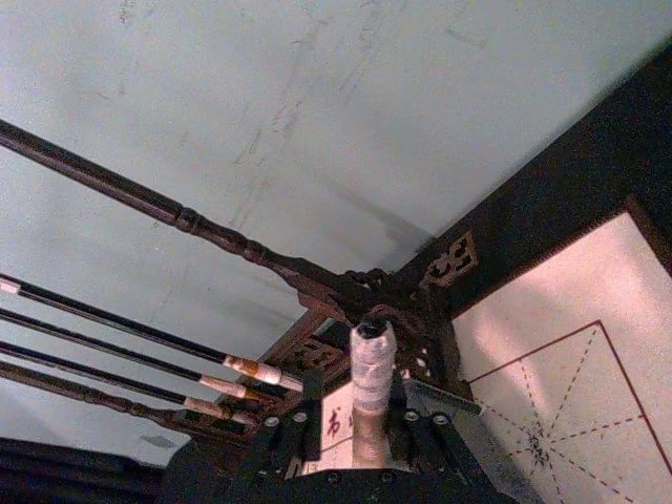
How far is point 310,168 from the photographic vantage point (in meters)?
0.337

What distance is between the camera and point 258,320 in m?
0.505

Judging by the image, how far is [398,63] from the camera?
0.890 ft

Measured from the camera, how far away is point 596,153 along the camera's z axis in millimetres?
266

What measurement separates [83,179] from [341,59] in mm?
172

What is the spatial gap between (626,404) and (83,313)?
1.010 ft

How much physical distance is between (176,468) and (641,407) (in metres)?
0.854

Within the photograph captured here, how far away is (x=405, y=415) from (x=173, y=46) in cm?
26.2

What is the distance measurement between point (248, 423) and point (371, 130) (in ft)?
0.901

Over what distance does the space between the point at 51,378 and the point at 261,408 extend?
0.186m

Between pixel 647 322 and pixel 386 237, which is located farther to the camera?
pixel 386 237

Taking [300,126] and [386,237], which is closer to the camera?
[300,126]

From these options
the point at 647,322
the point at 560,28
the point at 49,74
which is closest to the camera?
the point at 647,322

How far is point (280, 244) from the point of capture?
0.404m

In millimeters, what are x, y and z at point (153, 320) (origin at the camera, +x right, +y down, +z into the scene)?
(-223, 85, 512)

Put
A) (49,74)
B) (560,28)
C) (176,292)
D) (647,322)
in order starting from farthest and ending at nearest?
1. (176,292)
2. (49,74)
3. (560,28)
4. (647,322)

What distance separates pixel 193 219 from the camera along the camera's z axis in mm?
224

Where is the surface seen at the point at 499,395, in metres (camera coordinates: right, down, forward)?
(0.101, 0.087, 0.251)

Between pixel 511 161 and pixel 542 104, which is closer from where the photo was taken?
pixel 542 104

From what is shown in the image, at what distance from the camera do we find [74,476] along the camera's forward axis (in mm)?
868

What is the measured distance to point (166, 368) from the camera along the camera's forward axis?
1.033 feet

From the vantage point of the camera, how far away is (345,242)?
0.399m

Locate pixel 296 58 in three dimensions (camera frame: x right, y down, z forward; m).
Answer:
(-0.024, -0.128, 0.271)
